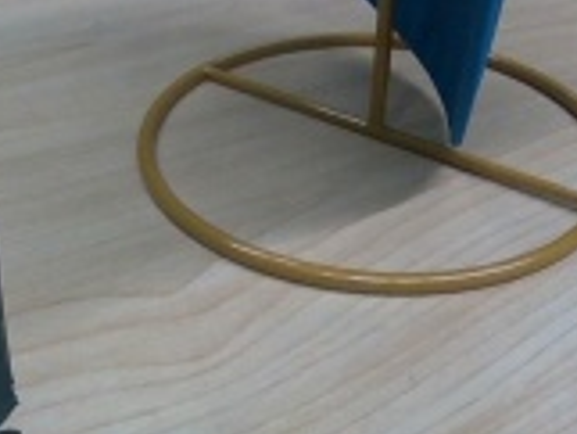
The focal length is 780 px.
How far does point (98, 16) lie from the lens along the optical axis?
0.36 meters

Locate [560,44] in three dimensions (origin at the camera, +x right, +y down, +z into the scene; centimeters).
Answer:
(11.7, -7.4, 33.3)

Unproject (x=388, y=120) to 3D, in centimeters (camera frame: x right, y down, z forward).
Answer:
(3.6, -3.4, 27.8)

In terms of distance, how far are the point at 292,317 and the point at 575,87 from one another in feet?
0.56

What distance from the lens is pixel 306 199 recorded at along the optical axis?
0.24 metres

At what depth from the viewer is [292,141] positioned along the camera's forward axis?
0.27 metres

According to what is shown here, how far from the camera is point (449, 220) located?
0.23 metres

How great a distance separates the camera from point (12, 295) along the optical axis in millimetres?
204

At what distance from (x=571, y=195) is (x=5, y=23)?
0.827 ft

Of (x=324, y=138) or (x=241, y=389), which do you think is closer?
(x=241, y=389)

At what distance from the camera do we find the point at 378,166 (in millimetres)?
254

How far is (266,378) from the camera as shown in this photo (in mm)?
181

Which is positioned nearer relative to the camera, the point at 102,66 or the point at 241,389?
the point at 241,389

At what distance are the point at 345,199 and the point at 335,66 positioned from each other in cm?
9.3

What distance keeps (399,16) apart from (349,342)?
0.11 m

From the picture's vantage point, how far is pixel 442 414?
0.565 ft

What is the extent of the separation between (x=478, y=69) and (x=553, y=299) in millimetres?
65

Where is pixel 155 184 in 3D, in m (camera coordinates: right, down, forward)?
(-0.040, -0.010, 0.238)

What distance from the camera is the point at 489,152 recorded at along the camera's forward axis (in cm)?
26.1

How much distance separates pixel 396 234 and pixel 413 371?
2.05 inches

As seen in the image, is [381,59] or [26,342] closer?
[26,342]

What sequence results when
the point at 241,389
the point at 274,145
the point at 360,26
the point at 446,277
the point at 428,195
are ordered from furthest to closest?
the point at 360,26 > the point at 274,145 > the point at 428,195 > the point at 446,277 > the point at 241,389

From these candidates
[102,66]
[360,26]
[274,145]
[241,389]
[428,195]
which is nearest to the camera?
[241,389]
